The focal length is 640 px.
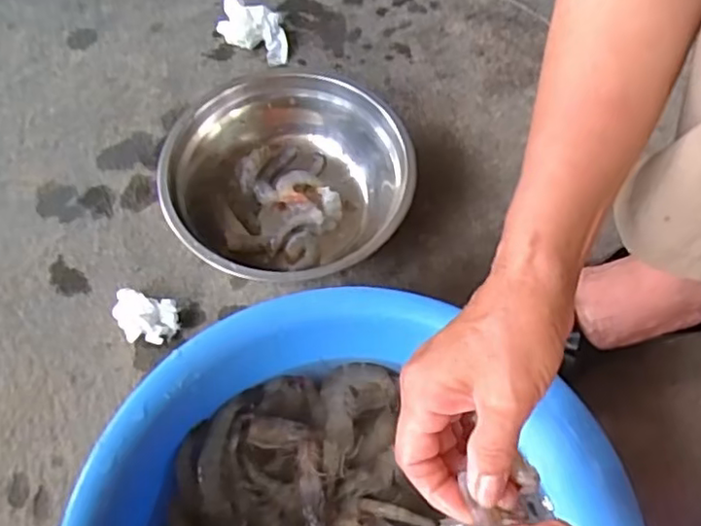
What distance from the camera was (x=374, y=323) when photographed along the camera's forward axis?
1.423 ft

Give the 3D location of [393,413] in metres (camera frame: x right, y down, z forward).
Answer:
(0.031, 0.109, 0.458)

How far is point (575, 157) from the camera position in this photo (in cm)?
30.5

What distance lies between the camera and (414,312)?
431 millimetres

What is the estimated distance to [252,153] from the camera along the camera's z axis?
23.71 inches

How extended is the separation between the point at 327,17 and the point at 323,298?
0.403 m

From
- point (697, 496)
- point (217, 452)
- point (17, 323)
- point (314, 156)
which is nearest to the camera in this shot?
point (217, 452)

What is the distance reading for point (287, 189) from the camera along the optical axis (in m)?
0.587

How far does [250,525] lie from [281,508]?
0.077 feet

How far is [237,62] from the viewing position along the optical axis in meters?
0.677

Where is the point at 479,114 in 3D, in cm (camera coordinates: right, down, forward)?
(13.1, -15.1, 64.7)

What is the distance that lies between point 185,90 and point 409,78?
0.234 metres

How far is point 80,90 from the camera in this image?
665 millimetres

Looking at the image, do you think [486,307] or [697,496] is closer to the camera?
[486,307]

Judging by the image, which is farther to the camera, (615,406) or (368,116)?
(368,116)

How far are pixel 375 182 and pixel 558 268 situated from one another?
0.314 m

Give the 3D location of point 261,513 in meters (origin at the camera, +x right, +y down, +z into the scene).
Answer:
(-0.061, 0.171, 0.431)

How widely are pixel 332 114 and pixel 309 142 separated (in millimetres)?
48

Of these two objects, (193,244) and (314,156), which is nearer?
(193,244)

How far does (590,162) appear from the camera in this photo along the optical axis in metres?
0.305

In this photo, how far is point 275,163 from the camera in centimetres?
61.2

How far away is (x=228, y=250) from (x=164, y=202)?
0.247 feet

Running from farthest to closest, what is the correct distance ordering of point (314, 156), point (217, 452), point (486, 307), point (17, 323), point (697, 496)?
point (314, 156)
point (17, 323)
point (697, 496)
point (217, 452)
point (486, 307)
